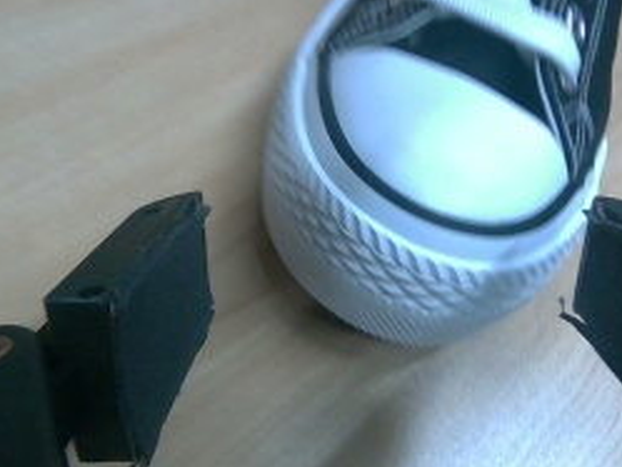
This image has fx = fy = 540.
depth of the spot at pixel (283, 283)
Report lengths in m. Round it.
0.14
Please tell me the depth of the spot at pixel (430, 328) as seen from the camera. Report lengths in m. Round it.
0.11
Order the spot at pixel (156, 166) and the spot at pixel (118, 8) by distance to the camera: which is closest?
spot at pixel (156, 166)
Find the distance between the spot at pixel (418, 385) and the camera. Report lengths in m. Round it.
0.13
